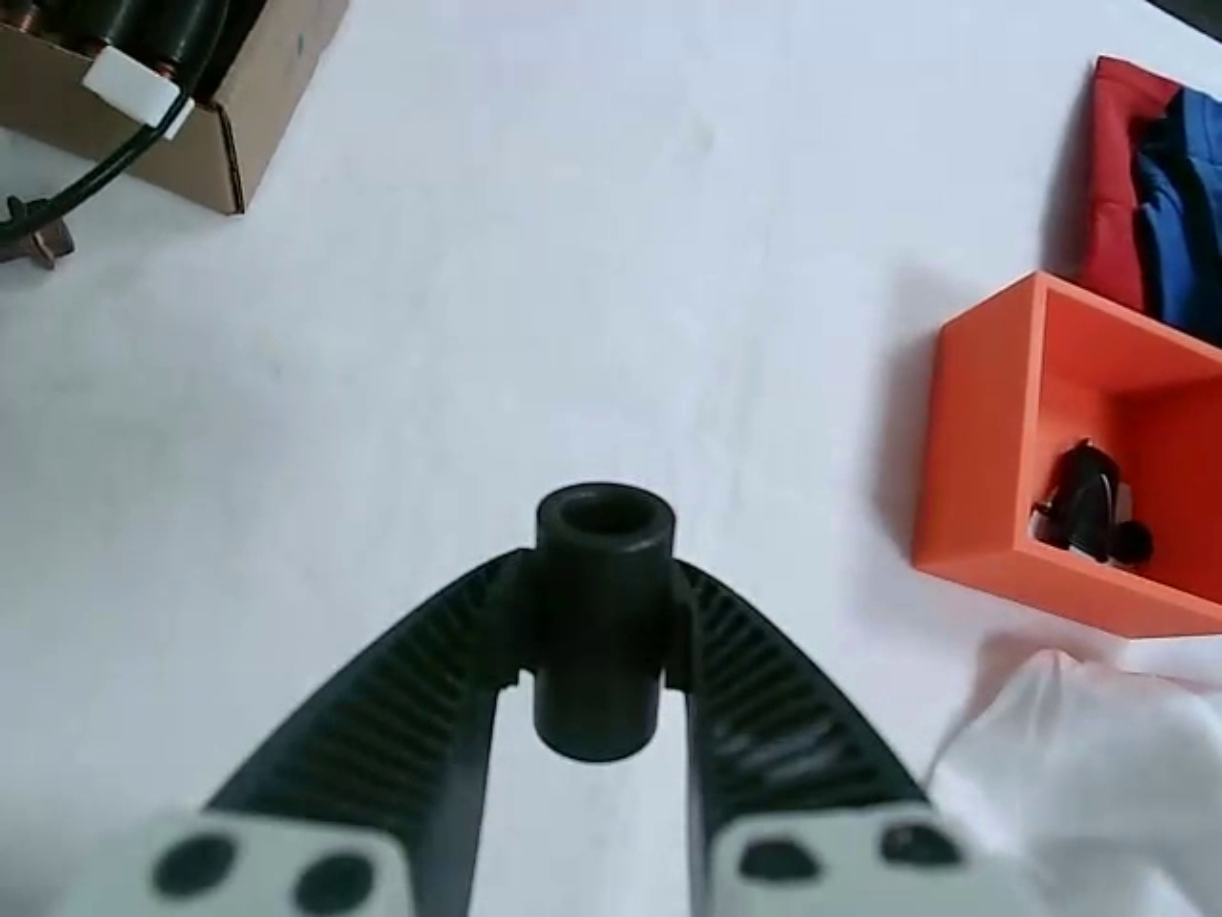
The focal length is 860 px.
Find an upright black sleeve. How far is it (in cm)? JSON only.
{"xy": [604, 631], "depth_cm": 12.2}
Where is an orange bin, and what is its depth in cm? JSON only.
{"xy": [993, 459], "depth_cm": 28.3}
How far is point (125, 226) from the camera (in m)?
0.255
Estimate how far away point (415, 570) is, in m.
0.255
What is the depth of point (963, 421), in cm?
30.4
